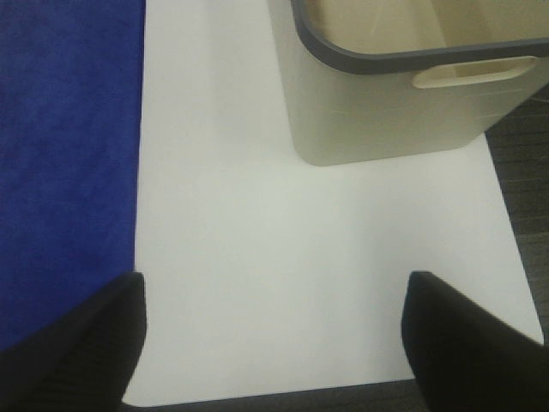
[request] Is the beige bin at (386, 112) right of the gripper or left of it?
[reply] right
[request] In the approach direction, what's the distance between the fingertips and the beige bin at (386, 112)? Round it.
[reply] 26 cm
